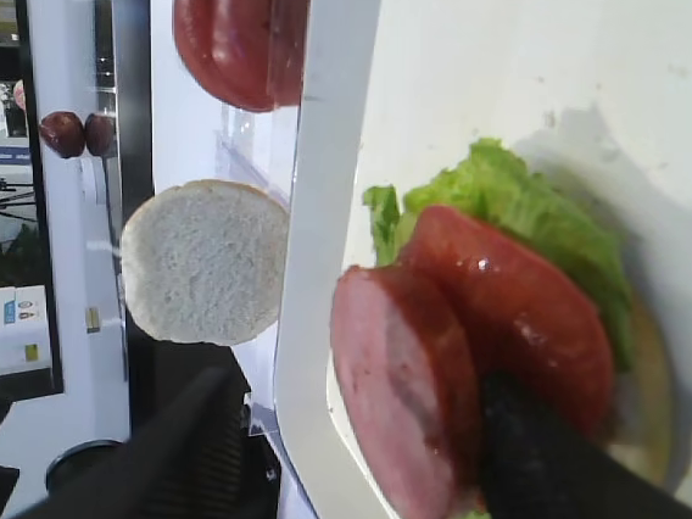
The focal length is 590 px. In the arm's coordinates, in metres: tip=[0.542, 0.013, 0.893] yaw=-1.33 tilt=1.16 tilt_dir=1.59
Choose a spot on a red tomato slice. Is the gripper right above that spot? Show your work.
Red tomato slice: pixel (522, 306)
Spot straight below the gripper: (401, 407)
Offset right in the image: about 0.007 m
Offset up in the image: about 0.021 m
Image right, in the arm's axes = (cos(yaw), sin(yaw)) = (cos(-1.33), sin(-1.33)) = (0.238, -0.971)
Image up, in the arm's axes = (-sin(yaw), cos(yaw)) = (0.971, 0.238)
Move = offset right * image right + offset up * image up = 0.007 * (0.238, -0.971) + 0.021 * (0.971, 0.238) = (0.022, -0.002) m
Target = tip + move = (0.542, 0.013) + (0.022, -0.002) = (0.564, 0.011) m
Distance to move = sqrt(0.022^2 + (-0.002)^2) = 0.022 m
Lined up (within 0.02 m)? 0.022 >= 0.02, so no
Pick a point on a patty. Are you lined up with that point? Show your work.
Patty: pixel (405, 397)
Spot straight below the gripper: (401, 407)
Offset right in the image: about 0.002 m
Offset up in the image: about 0.003 m
Image right, in the arm's axes = (cos(yaw), sin(yaw)) = (cos(-1.33), sin(-1.33)) = (0.238, -0.971)
Image up, in the arm's axes = (-sin(yaw), cos(yaw)) = (0.971, 0.238)
Move = offset right * image right + offset up * image up = 0.002 * (0.238, -0.971) + 0.003 * (0.971, 0.238) = (0.003, -0.001) m
Target = tip + move = (0.542, 0.013) + (0.003, -0.001) = (0.545, 0.012) m
Distance to move = sqrt(0.003^2 + (-0.001)^2) = 0.003 m
Lined up (within 0.02 m)? 0.003 < 0.02, so yes
